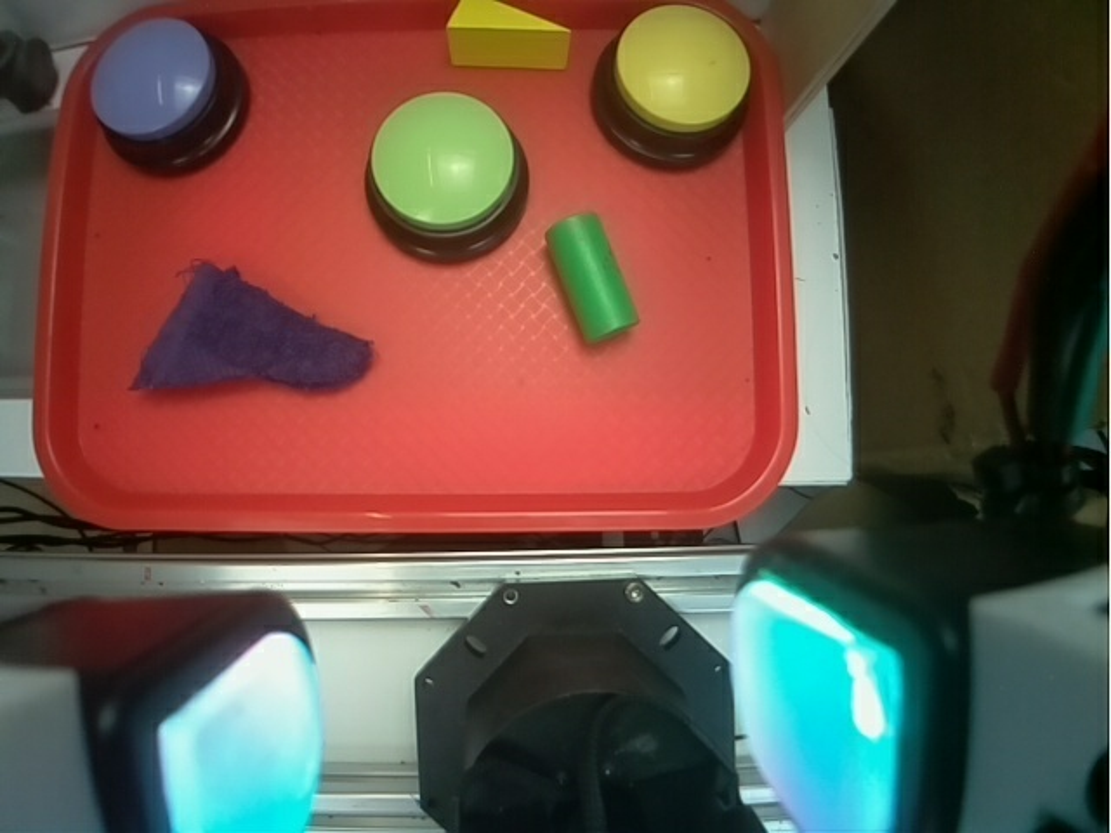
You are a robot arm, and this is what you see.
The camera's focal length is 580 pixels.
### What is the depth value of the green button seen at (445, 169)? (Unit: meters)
Roughly 0.275 meters.

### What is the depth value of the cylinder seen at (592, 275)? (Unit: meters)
Roughly 0.281 meters.

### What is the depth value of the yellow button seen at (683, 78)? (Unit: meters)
Roughly 0.280 meters.

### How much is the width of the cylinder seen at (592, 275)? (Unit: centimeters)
2.9 centimeters wide.

